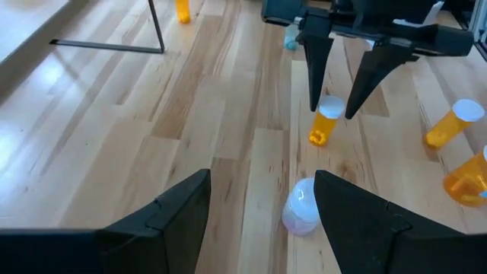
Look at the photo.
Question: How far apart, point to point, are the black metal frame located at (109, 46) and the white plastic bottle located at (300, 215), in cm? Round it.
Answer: 40

